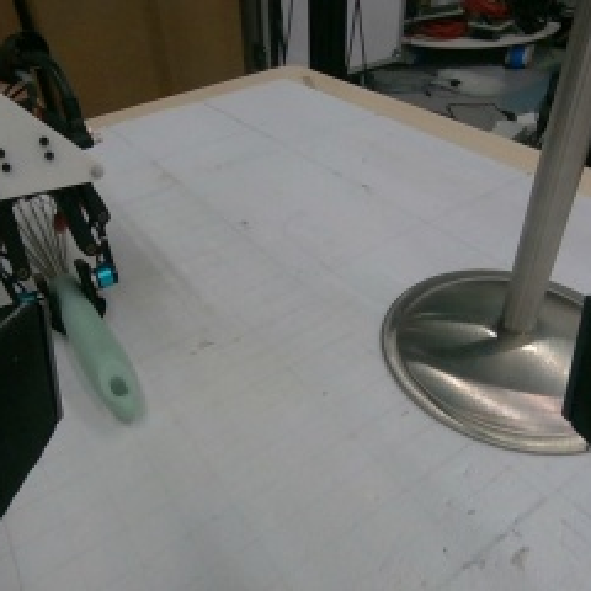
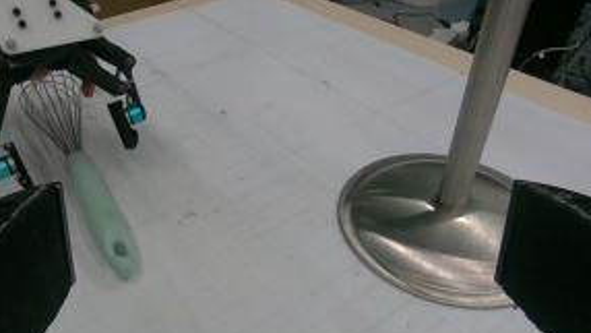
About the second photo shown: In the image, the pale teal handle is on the left.
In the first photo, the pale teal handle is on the left.
